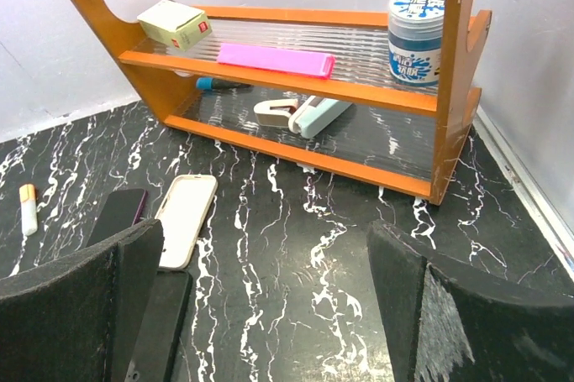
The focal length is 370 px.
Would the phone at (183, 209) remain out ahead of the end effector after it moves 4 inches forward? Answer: yep
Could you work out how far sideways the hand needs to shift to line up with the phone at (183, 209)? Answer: 5.3 inches left or so.
